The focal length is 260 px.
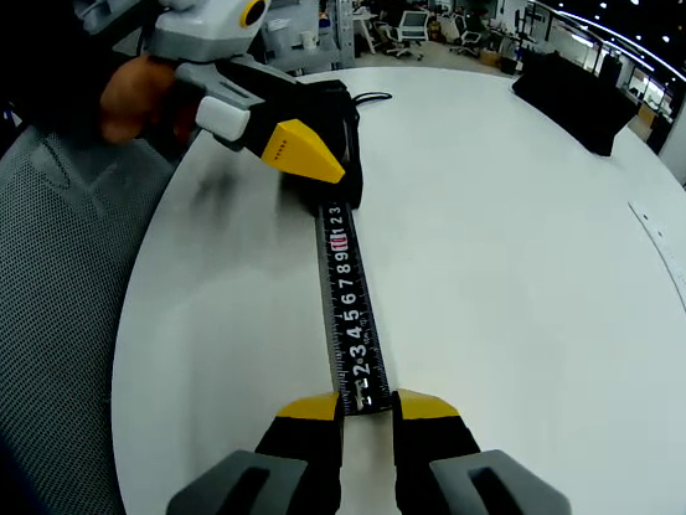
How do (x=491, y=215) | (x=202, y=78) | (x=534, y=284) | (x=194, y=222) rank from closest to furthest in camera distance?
(x=202, y=78)
(x=534, y=284)
(x=491, y=215)
(x=194, y=222)

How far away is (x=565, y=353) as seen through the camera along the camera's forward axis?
114 millimetres

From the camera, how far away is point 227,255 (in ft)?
0.601

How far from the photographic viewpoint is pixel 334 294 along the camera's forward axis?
139 millimetres

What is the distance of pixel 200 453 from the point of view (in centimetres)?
10.4

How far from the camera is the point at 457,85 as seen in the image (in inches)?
14.55

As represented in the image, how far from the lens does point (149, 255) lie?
19.6 cm

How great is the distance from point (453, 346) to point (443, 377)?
19mm

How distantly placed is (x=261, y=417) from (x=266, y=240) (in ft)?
0.394

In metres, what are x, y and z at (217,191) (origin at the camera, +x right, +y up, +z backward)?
(-0.123, 0.065, -0.231)

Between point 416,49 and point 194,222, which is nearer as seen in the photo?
point 194,222

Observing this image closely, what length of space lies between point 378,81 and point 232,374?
1.512 ft

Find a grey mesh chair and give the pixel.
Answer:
(40, 324)

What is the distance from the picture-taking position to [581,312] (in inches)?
4.99

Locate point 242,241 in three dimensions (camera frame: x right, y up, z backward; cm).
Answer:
(-7.6, 1.3, -18.9)

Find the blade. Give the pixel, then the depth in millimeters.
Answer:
(347, 305), 135 millimeters

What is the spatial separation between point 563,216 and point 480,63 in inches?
184.54

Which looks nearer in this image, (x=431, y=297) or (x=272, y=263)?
(x=431, y=297)

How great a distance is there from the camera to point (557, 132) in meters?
0.278
